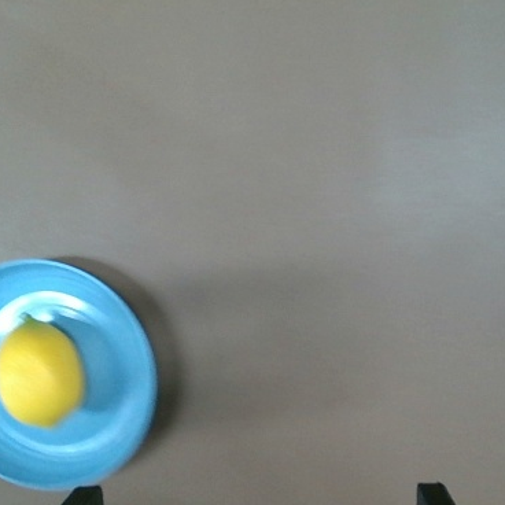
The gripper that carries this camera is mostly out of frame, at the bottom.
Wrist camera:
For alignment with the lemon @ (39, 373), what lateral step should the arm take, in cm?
left: 17.6

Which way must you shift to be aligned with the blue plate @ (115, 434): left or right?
left

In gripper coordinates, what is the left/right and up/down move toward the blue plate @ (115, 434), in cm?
left: 13.8; down: 8.5

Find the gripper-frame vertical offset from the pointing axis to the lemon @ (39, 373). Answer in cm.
down: 2.1

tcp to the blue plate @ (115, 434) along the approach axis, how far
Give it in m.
0.271

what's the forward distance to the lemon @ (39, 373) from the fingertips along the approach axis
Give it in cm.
22.4

